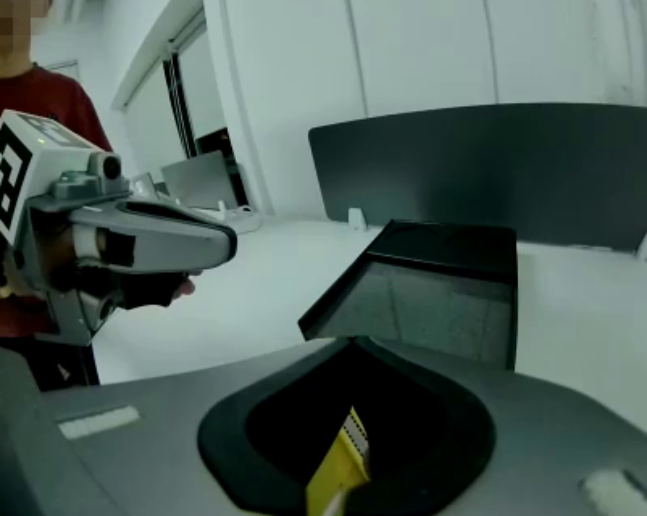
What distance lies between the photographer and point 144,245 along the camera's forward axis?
130 mm

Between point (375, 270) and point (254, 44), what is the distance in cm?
77.8

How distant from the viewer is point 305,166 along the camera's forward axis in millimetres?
717

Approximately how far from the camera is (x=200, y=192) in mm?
1021

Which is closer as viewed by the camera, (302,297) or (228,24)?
(302,297)

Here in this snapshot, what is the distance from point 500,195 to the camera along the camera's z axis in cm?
34.2

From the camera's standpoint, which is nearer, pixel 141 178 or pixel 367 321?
pixel 367 321

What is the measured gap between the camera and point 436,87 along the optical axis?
398 mm

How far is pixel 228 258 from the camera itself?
0.157 metres

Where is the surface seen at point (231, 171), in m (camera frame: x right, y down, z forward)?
(-0.342, -0.307, 0.837)

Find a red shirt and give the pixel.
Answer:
[62,99]

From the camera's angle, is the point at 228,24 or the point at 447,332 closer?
the point at 447,332

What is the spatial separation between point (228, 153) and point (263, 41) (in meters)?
0.720

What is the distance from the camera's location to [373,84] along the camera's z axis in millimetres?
470

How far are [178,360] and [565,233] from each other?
0.656 metres

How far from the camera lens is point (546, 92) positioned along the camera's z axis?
0.276m

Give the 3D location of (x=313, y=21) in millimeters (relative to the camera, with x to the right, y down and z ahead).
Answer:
(-42, -592, 449)

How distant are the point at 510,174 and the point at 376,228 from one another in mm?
310
